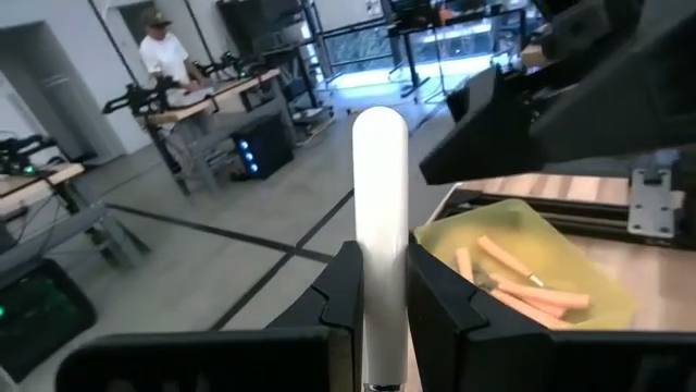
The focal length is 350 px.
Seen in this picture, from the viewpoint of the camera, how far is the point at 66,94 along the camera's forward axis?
16.664ft

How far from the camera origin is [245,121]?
3.396 meters

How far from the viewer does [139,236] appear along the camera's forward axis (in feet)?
10.125

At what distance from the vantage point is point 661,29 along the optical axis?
0.330 ft

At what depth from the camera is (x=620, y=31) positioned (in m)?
0.148

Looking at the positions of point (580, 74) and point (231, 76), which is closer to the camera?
point (580, 74)

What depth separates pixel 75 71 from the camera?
482.2 cm

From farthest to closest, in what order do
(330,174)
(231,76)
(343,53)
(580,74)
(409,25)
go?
1. (343,53)
2. (409,25)
3. (231,76)
4. (330,174)
5. (580,74)

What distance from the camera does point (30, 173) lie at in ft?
7.253

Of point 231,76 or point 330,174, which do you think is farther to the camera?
point 231,76

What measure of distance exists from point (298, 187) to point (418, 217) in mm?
1233

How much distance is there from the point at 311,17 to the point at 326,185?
10.442ft

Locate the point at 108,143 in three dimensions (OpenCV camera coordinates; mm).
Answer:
(-3793, -877, 5440)

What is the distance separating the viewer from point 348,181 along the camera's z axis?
2.937m

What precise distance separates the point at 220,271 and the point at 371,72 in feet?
12.564

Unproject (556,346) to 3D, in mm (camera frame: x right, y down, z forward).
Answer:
(22, 16, 37)

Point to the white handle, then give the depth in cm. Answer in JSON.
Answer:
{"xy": [380, 218], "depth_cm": 10.6}

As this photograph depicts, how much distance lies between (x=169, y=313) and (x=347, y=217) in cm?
125.0
